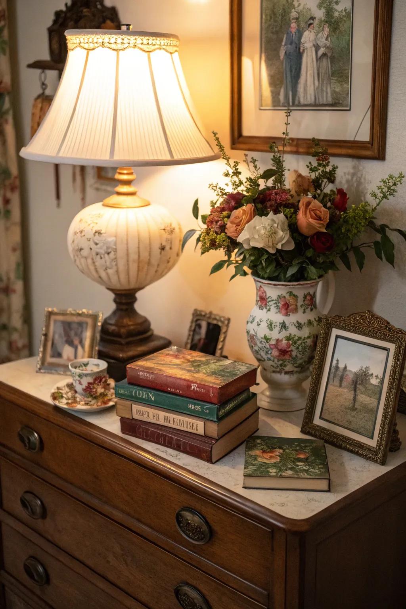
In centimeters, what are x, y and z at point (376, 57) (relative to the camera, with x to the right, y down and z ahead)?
(34, -48, 132)

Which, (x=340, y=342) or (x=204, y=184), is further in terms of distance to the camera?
(x=204, y=184)

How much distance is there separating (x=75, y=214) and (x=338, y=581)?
1.47 m

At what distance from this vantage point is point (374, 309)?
1.47m

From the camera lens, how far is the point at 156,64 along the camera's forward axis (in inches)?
56.1

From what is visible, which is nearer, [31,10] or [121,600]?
[121,600]

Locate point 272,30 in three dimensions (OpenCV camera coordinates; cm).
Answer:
(15, -61, 151)

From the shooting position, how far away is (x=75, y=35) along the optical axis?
1410mm

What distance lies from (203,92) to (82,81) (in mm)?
394

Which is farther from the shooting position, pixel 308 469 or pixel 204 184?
pixel 204 184

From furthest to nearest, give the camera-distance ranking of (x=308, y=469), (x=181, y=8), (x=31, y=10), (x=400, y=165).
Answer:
1. (x=31, y=10)
2. (x=181, y=8)
3. (x=400, y=165)
4. (x=308, y=469)

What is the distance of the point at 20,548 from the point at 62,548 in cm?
20

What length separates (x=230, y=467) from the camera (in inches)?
47.1

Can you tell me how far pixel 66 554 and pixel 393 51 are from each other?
126cm

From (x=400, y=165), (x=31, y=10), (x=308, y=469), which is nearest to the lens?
(x=308, y=469)

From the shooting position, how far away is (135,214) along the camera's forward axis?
5.08 feet

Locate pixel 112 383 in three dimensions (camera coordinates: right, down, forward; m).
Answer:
(-0.20, 0.18, 1.50)

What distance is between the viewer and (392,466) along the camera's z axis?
1190 millimetres

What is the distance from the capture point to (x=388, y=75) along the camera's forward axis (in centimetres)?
132

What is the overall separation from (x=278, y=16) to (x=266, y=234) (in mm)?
557

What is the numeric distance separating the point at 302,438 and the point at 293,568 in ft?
0.94

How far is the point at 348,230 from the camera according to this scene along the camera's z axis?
133cm

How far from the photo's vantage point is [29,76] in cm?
224
